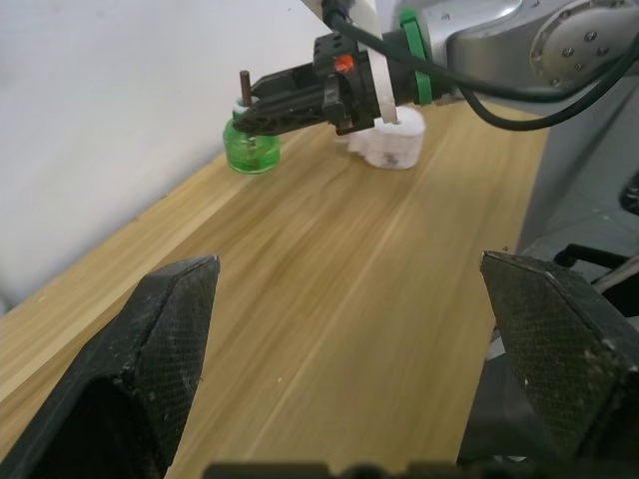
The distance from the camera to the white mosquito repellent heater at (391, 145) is 14.8 inches.
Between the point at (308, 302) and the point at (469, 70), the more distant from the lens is the point at (308, 302).
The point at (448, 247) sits 12.7 inches from the camera.
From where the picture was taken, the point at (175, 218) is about 13.4 inches away.
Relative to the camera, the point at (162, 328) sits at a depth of 2.7 inches.
